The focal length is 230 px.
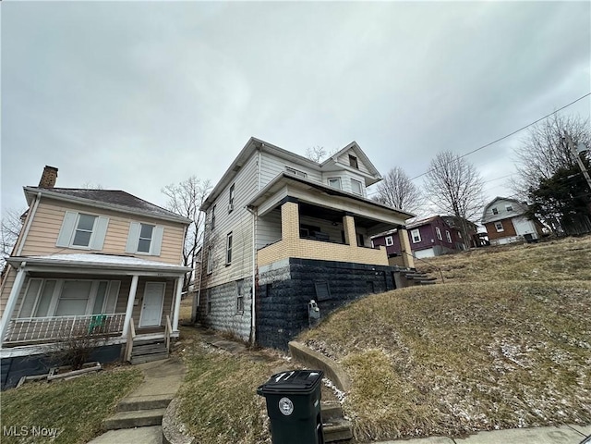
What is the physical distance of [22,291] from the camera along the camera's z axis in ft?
26.8

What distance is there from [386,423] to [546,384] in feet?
8.77

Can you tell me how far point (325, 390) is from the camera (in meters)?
4.19

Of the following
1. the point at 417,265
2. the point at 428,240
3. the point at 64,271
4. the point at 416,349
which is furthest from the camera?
the point at 428,240

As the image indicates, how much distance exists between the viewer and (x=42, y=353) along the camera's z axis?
7.10m

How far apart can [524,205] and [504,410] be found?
26395mm

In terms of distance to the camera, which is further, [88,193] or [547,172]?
[547,172]

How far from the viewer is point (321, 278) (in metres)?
8.12

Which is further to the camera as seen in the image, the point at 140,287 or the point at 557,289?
the point at 140,287

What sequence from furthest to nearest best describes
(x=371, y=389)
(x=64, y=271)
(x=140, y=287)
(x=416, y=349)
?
1. (x=140, y=287)
2. (x=64, y=271)
3. (x=416, y=349)
4. (x=371, y=389)

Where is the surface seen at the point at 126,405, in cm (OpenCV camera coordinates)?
(-347, 375, 466)

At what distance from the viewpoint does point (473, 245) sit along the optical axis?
2428cm

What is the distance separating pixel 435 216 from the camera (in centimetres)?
2425

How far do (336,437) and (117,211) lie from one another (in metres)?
12.1

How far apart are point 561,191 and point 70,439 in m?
27.5

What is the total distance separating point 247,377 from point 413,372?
3.45m

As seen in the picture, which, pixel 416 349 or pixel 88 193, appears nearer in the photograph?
pixel 416 349

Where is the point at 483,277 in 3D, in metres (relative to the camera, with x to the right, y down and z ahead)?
(9.21, 2.74, 11.16)

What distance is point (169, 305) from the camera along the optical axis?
10992 millimetres

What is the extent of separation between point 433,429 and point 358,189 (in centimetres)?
1234

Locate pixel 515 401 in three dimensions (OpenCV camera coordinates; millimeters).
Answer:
(3193, 2604, 3301)

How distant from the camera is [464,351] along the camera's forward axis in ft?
14.8

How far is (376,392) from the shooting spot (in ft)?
12.3
